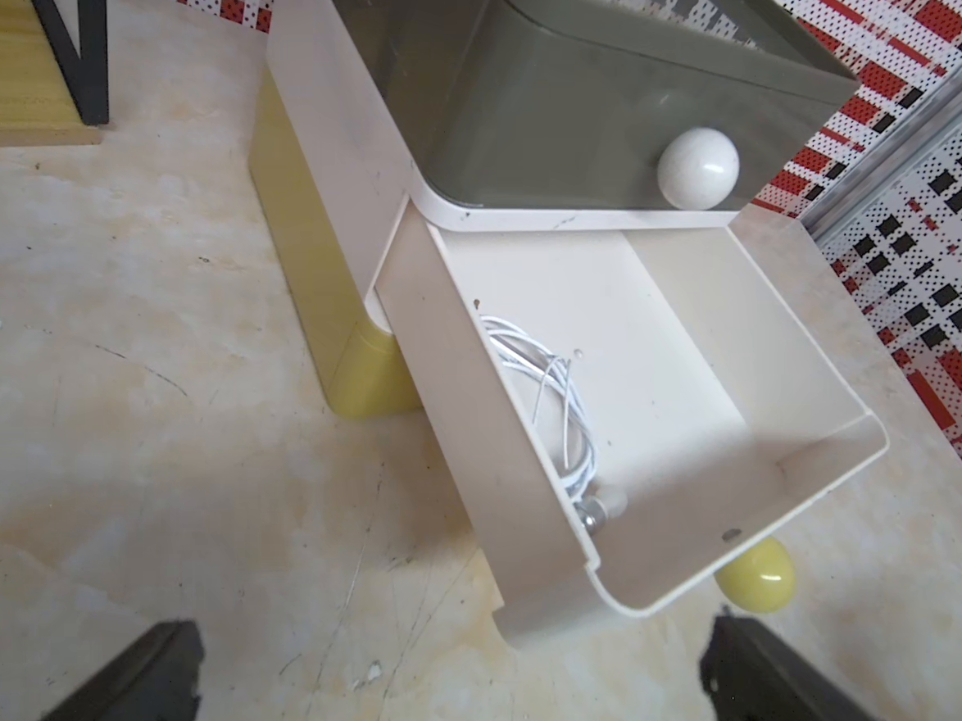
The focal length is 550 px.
**Estimate the left/right move needed to align the gripper with the drawer at (x=731, y=425). Answer in a sentence.**
The side offset from the fingertips to the drawer at (x=731, y=425) works out to 15.3 cm right.

**Depth estimate for the drawer at (x=731, y=425), please. Answer in a sentence.**
The depth of the drawer at (x=731, y=425) is 30.4 cm.

